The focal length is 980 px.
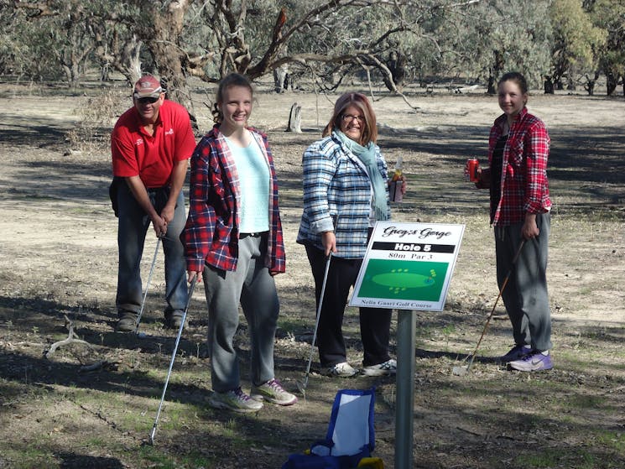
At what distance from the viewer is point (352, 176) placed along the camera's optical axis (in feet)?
19.6

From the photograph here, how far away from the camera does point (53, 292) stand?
28.5 ft

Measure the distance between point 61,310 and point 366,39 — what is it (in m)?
18.1

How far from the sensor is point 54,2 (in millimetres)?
21969

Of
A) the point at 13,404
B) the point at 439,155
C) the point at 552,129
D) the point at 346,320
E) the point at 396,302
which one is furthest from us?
the point at 552,129

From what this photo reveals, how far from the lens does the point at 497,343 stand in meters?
7.37

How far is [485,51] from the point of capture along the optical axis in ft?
139

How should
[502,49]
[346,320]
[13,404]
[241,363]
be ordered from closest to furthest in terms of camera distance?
[13,404], [241,363], [346,320], [502,49]

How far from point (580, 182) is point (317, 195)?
1430 cm

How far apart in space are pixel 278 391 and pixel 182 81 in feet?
59.1

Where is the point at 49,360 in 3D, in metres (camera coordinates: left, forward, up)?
(1.73, 6.45, -0.83)

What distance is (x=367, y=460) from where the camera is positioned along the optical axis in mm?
4066

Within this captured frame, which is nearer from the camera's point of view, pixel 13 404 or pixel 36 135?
pixel 13 404

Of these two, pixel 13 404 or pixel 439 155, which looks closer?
pixel 13 404

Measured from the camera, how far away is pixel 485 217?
46.0 ft

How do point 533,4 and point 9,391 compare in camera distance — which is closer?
point 9,391

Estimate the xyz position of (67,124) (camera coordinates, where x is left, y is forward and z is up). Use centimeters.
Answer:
(754, 3027, 338)

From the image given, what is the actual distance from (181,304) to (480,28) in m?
25.3

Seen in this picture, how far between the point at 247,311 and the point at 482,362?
2.00 m

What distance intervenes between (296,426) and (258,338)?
53 centimetres

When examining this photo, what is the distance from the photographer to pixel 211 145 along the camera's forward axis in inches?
204

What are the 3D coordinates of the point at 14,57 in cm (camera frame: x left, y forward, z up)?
(778, 2569, 463)

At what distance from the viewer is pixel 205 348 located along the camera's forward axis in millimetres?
6930
